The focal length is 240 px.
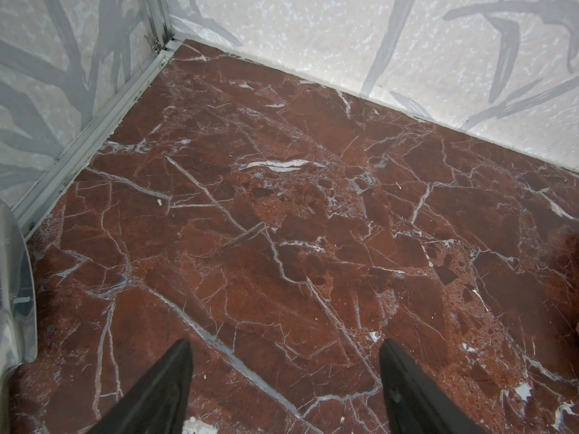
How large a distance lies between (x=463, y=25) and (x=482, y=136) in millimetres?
209

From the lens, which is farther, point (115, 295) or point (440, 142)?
point (440, 142)

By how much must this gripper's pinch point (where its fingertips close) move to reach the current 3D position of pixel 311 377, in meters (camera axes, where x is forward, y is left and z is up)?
(0.143, -0.022, -0.095)

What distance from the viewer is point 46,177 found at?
32.1 centimetres

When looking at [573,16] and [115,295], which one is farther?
[573,16]

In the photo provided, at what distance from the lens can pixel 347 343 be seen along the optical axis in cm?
25.6

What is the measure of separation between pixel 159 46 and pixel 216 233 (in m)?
0.38

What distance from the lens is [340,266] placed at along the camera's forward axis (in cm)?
29.2

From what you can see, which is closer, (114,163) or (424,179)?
(114,163)

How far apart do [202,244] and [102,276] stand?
0.10 metres

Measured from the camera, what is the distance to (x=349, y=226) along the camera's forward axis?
31.7 cm

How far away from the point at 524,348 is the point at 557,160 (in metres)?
0.40

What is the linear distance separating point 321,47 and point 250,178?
0.881ft

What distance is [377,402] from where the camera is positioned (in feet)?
0.78

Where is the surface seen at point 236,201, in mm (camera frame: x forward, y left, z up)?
(303, 66, 18)

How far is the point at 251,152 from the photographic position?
0.34 meters

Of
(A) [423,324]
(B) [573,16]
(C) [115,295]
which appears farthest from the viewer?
(B) [573,16]

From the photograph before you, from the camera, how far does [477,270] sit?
0.32 m

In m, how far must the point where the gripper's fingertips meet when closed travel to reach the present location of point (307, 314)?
0.17

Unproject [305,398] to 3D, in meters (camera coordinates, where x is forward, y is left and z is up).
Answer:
(0.230, -0.015, -0.159)

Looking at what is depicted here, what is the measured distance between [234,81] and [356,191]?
25.7 cm

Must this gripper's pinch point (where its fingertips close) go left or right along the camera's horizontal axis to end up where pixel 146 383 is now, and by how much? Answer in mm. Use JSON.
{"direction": "left", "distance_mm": 41}

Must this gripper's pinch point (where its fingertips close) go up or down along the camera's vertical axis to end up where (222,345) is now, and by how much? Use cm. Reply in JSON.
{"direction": "down", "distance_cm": 6.6}

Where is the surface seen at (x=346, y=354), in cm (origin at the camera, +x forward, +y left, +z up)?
(25.2, -5.9, -13.2)

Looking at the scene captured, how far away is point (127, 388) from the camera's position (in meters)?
0.21

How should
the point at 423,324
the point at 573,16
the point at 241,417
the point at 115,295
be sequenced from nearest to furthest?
the point at 241,417, the point at 115,295, the point at 423,324, the point at 573,16

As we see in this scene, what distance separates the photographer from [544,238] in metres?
0.37
